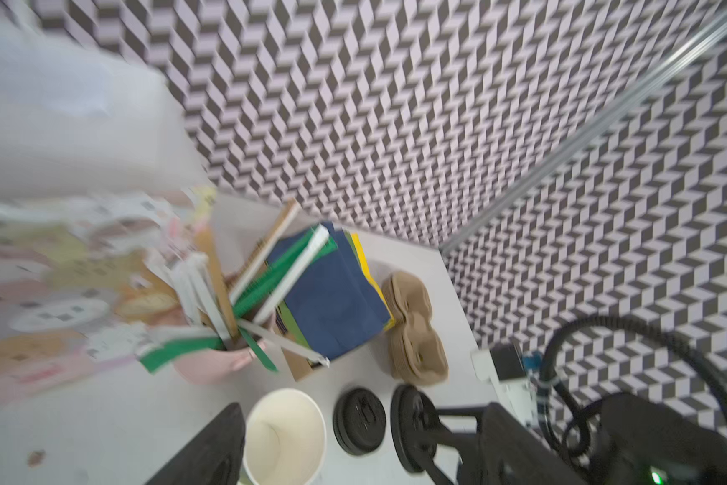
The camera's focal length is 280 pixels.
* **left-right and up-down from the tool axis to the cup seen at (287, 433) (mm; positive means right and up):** [-75, -229]
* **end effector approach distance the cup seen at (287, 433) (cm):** 13.6
